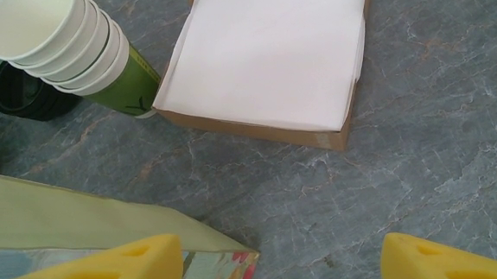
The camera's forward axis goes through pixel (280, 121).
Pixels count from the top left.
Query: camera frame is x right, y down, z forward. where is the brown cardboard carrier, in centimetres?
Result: (5.4, 1.9, 33.0)
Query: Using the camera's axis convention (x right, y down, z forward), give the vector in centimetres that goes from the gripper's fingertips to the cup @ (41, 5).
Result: (-22.0, -14.2, 21.4)
